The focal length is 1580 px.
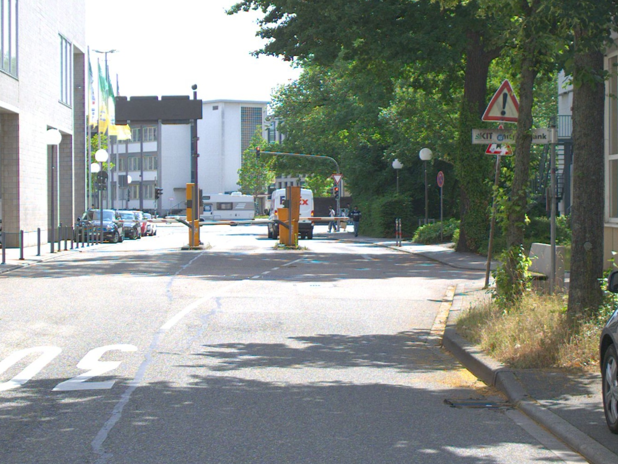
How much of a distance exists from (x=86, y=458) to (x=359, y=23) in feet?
109

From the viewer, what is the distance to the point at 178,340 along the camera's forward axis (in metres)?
17.7

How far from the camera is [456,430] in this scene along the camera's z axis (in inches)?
442

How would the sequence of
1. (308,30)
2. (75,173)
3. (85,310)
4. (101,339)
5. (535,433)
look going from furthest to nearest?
(75,173) → (308,30) → (85,310) → (101,339) → (535,433)

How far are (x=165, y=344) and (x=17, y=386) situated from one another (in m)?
4.05

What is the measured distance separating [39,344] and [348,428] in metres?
7.05

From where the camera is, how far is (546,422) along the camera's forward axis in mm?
11697

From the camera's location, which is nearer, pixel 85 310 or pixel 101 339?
pixel 101 339

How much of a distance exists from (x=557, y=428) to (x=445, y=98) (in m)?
54.1

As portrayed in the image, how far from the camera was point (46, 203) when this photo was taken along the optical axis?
59.2m

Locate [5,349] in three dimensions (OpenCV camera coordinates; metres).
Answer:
(-3.25, 1.25, 16.91)

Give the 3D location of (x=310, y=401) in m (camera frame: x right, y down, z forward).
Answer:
(0.01, 1.34, 12.68)

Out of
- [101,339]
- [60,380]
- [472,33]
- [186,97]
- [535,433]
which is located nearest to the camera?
[535,433]

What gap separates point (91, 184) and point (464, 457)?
68.8m

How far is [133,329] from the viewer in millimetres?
19219

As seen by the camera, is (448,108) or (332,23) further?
(448,108)

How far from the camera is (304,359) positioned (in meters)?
16.0

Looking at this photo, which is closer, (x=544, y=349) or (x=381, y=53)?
(x=544, y=349)

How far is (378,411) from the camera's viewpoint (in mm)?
12083

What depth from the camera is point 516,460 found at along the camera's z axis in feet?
32.6

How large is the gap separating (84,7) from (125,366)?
57.9 m

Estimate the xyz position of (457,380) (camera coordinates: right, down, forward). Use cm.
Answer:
(133, 132, 1426)

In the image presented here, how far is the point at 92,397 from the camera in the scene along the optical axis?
1259cm
